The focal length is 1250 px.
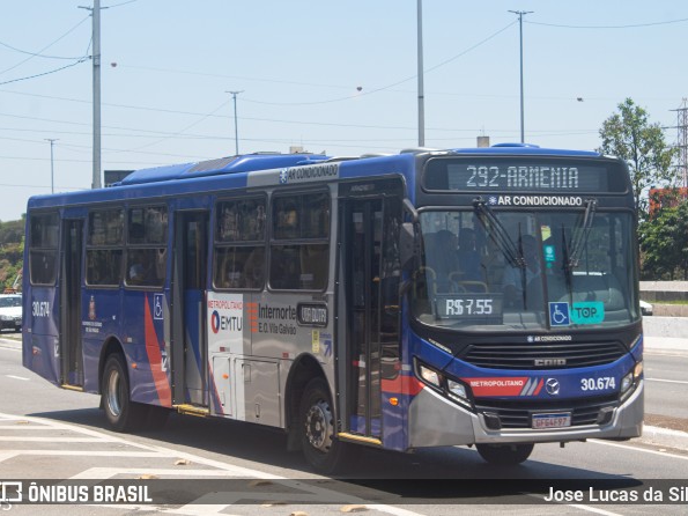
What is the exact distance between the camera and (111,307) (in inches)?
671

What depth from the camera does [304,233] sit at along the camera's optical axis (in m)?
12.9

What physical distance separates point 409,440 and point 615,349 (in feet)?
6.90

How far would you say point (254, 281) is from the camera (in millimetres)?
13760

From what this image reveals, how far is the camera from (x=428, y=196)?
36.4ft

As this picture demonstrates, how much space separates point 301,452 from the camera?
14.3 m

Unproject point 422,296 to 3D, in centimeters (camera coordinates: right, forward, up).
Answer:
(69, 1101, -34)

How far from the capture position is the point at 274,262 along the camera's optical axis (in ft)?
43.9

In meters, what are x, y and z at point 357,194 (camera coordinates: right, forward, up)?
(0.13, 12.02, 0.61)

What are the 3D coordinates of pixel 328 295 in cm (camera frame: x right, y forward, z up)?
(-15, 1234, -37)

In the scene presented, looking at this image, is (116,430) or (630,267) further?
(116,430)

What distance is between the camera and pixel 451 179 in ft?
36.9

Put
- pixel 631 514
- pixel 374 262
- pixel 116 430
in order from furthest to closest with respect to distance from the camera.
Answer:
pixel 116 430 → pixel 374 262 → pixel 631 514

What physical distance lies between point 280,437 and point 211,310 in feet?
7.23

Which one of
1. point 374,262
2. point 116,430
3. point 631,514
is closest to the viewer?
point 631,514

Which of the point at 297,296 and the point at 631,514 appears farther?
the point at 297,296

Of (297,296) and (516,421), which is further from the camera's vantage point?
(297,296)

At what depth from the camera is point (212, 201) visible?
48.5 ft

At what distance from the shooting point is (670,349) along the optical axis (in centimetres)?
3326

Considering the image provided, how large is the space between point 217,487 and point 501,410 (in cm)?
277

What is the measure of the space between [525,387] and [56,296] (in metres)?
9.67

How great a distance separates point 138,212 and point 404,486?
6.45m

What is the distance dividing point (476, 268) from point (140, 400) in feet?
21.9
